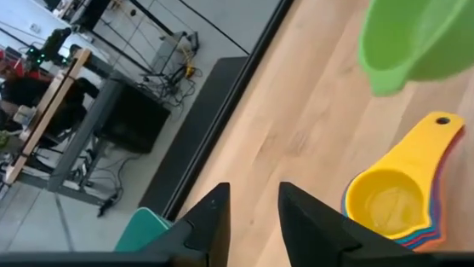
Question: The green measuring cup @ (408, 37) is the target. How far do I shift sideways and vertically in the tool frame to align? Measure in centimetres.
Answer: 7.5 right, 6.2 up

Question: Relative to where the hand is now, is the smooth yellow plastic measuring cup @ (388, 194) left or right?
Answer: right

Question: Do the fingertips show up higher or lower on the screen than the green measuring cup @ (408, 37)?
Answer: lower

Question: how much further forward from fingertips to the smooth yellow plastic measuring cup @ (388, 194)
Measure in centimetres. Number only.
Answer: 13.5

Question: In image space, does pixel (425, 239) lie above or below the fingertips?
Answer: below

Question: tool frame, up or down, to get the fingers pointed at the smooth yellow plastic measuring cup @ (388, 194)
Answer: down

